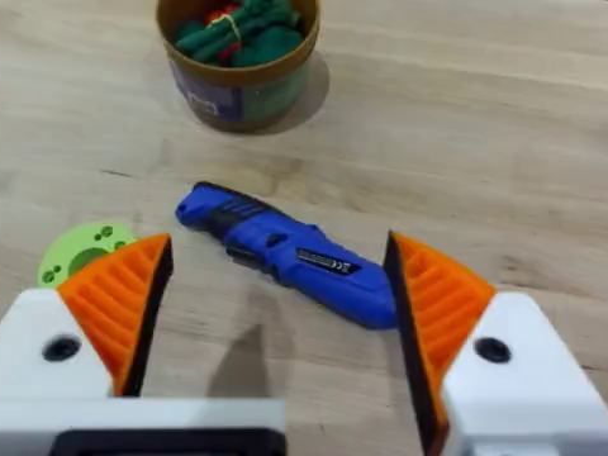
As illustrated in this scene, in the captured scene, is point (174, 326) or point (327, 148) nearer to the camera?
point (174, 326)

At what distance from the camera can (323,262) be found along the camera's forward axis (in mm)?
283

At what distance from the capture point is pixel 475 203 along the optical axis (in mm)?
354

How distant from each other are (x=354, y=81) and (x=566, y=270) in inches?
8.30

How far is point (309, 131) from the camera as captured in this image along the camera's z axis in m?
0.362

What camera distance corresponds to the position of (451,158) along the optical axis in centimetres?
36.4

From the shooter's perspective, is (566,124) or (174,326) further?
(566,124)

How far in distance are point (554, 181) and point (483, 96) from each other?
0.086 metres

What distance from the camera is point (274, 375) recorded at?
295 millimetres

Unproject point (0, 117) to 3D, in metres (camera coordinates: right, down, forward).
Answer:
(-0.238, -0.087, 0.346)

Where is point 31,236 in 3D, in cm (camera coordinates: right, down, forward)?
(-19.8, 0.6, 32.3)

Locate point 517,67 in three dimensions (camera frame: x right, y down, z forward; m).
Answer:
(0.176, -0.133, 0.396)

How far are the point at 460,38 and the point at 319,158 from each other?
16.7 centimetres

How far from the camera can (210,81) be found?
29.3 centimetres

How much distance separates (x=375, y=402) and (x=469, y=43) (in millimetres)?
300

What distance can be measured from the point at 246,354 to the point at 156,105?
20.6 cm

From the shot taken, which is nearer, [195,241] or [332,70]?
[195,241]

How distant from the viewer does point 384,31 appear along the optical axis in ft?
1.293

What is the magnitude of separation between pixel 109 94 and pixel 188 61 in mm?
116

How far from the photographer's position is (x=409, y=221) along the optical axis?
345 millimetres

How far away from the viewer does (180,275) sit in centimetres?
30.6
